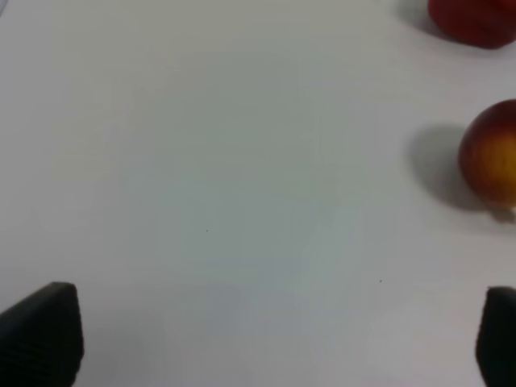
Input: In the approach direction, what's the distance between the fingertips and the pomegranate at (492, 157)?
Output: 9.2 in from the fingertips.
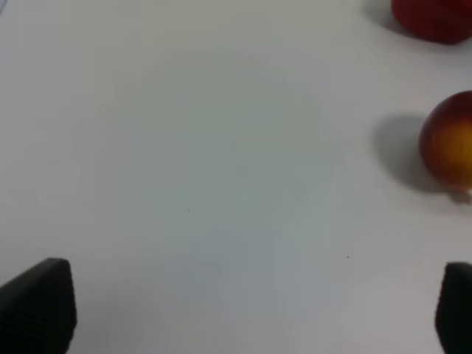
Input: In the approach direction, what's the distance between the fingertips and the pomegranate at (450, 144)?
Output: 9.2 in from the fingertips.
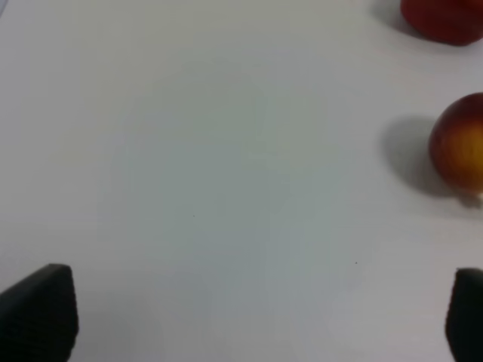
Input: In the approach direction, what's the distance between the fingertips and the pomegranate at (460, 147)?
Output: 9.2 in from the fingertips.
